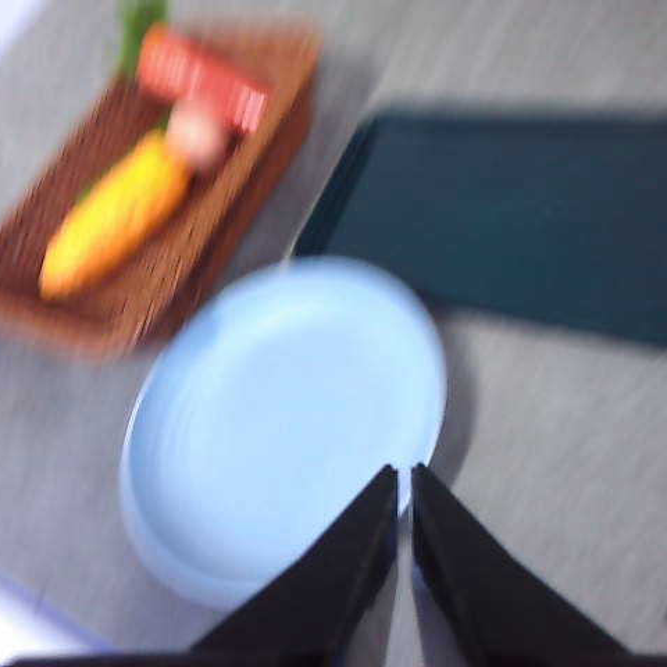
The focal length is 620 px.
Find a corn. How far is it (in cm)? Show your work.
Position in the image: (142, 191)
Opposite edges: (40, 292), (177, 156)
Apparent span = √((177 - 40)² + (292 - 156)²) = 193 px
True span ≈ 14.4 cm
Distance from the camera = focal length × true span / apparent span = 620 × 14.4 / 193 = 46.3 cm
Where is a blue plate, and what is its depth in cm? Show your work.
Position in the image: (305, 382)
Opposite edges: (122, 510), (434, 330)
Apparent span = √((434 - 122)² + (510 - 330)²) = 360 px
True span ≈ 20.2 cm
Distance from the camera = focal length × true span / apparent span = 620 × 20.2 / 360 = 34.8 cm
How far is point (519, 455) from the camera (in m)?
0.319
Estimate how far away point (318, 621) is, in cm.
7.0
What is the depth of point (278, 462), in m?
0.364
